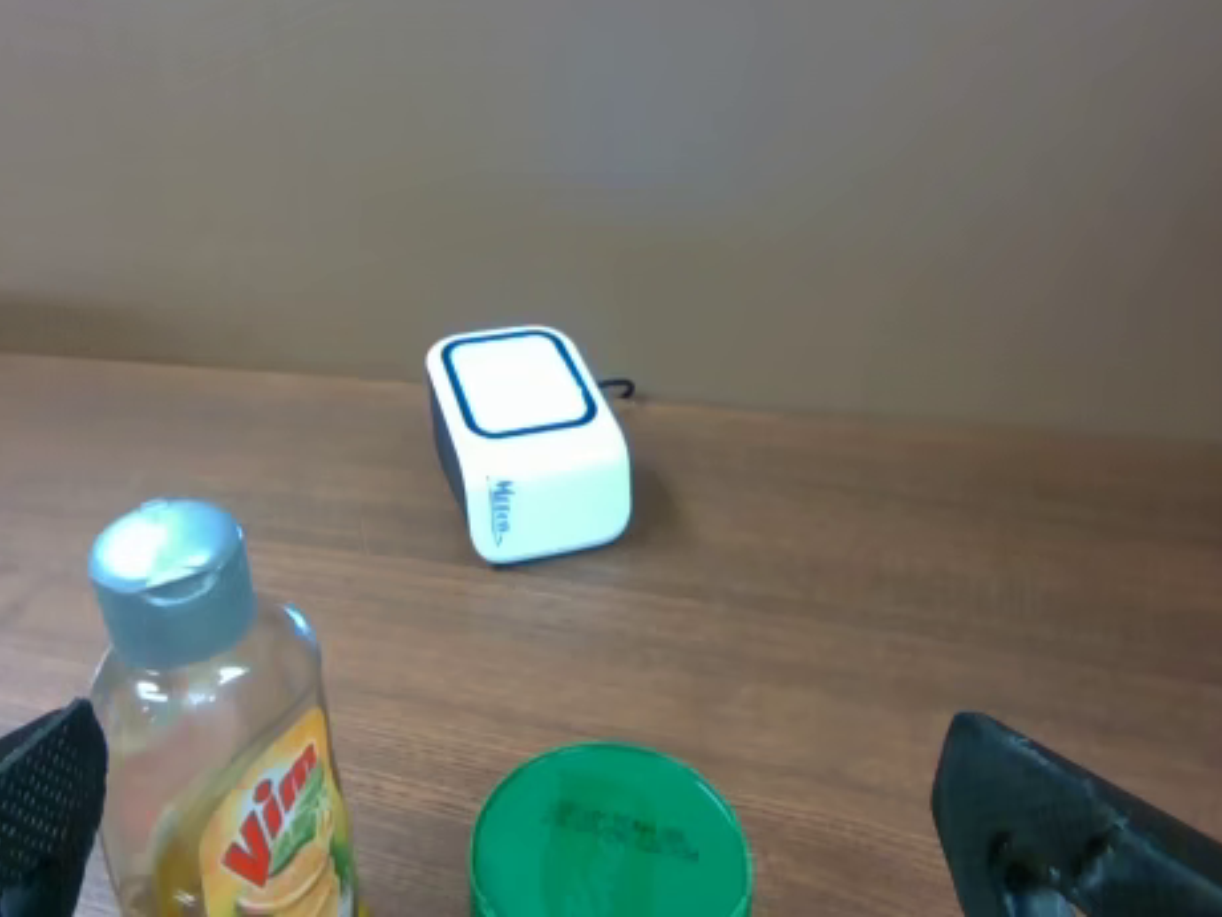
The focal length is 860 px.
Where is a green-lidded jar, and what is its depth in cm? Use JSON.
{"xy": [609, 838], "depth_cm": 20.4}
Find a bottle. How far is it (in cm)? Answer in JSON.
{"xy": [224, 833], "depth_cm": 19.2}
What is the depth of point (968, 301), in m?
0.553
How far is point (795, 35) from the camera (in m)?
0.513
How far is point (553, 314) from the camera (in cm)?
63.2
